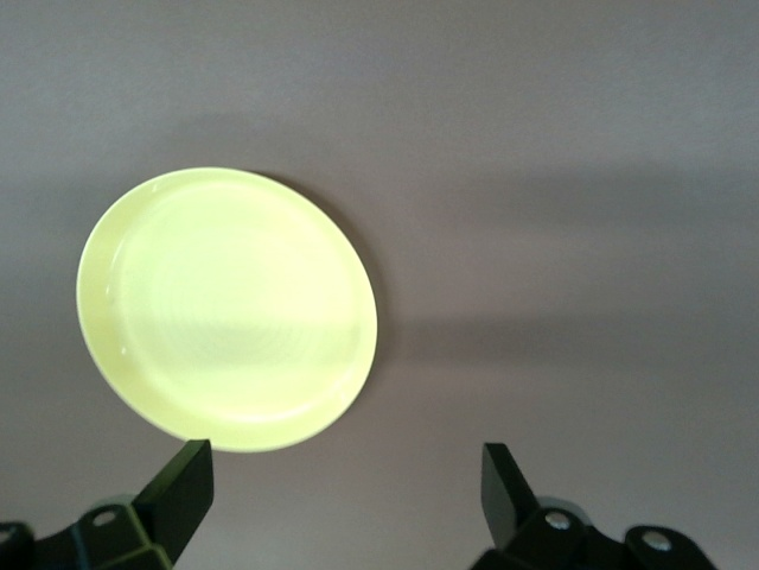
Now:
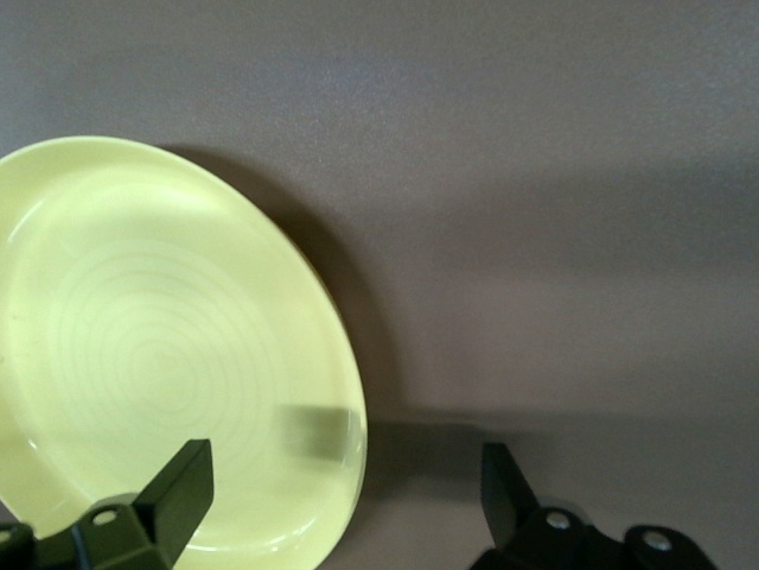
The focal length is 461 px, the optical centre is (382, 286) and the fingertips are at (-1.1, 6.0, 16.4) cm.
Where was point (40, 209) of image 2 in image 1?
[154, 210]
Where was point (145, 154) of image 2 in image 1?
[234, 176]
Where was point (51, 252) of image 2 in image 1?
[159, 235]
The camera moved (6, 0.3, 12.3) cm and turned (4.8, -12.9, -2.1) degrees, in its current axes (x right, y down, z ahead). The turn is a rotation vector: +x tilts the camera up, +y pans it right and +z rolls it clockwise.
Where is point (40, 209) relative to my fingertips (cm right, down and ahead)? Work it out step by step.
Same point in image 1: (154, 210)
Lens distortion: small
Without the rotation = (154, 210) rotated by (-4.8, 12.9, 2.1) degrees = (276, 248)
Parallax in x = 276 − 40 = 236 px
Pixels from centre = 276 − 382 = -106 px
Depth = (focal length × move right − pixels from centre × move ahead) / parallax = (461 × 6 − (-106) × 12.3) / 236 = (2766 − (-1303.8)) / 236 = 4069.8 / 236 = 17.2 cm
Right of the camera = (x − centre x) × depth / focal length = (40 − 382) × 17.2 / 461 = -12.8 cm
Down from the camera = (y − centre y) × depth / focal length = (209 − 286) × 17.2 / 461 = -2.9 cm
Offset = (right, down, depth) − fingertips = (-12.8, -2.9, 17.2) − (-1.1, 6.0, 16.4) = (-11.7, -8.9, 0.8) cm
Is that point where the fingertips would close? no
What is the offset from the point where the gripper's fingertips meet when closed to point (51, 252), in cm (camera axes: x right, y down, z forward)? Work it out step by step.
Same point in image 1: (159, 235)
Lens distortion: small
Without the rotation = (159, 235) rotated by (-4.8, 12.9, 2.1) degrees = (278, 271)
Parallax in x = 278 − 51 = 227 px
Pixels from centre = 278 − 382 = -104 px
Depth = (focal length × move right − pixels from centre × move ahead) / parallax = (461 × 6 − (-104) × 12.3) / 227 = (2766 − (-1279.2)) / 227 = 4045.2 / 227 = 17.8 cm
Right of the camera ≈ -13.0 cm
Down from the camera ≈ -1.4 cm
Offset = (right, down, depth) − fingertips = (-13.0, -1.4, 17.8) − (-1.1, 6.0, 16.4) = (-11.9, -7.4, 1.4) cm
Is that point where the fingertips would close? no
